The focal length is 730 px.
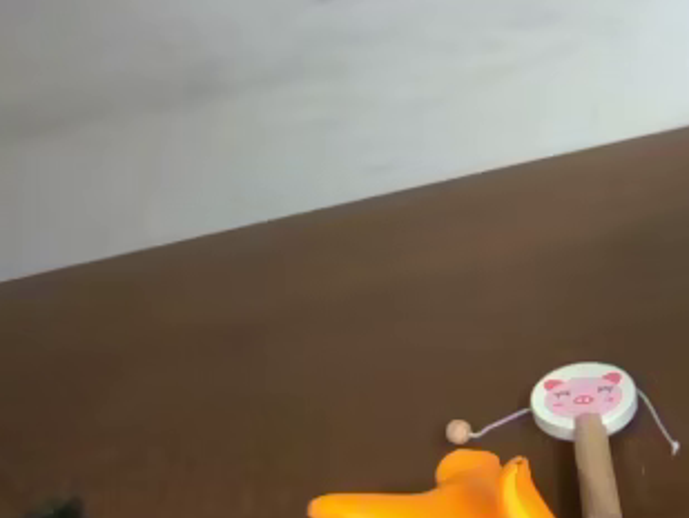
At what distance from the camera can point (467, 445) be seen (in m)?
0.344

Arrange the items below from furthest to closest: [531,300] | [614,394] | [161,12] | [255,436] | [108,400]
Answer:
[161,12] > [108,400] > [531,300] > [255,436] > [614,394]

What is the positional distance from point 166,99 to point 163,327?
7.64 inches

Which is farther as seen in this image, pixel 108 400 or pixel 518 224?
pixel 518 224

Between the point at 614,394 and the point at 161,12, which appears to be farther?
the point at 161,12

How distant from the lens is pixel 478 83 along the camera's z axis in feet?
1.924

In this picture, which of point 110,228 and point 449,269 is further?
point 110,228

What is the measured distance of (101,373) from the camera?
51.3cm

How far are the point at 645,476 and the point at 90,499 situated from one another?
0.927 ft

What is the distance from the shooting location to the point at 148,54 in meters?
0.602

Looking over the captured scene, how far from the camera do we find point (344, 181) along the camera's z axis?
63.7 centimetres

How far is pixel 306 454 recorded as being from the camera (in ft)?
1.235

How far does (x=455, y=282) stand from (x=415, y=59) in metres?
0.205

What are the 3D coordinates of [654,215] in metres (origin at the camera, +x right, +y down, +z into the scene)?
(0.213, -0.030, 0.475)

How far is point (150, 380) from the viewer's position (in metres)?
0.485

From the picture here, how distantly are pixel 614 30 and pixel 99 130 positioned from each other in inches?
16.91

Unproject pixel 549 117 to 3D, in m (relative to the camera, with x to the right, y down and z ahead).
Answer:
(0.173, -0.119, 0.593)

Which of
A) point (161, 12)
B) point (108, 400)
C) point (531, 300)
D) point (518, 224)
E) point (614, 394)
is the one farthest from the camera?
point (161, 12)

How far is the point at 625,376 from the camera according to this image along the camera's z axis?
336 millimetres

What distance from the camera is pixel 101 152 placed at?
64.6cm

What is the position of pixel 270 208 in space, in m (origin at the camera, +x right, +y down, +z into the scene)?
(-0.062, -0.044, 0.655)

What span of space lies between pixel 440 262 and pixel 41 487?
0.910ft

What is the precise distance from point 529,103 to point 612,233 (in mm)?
165
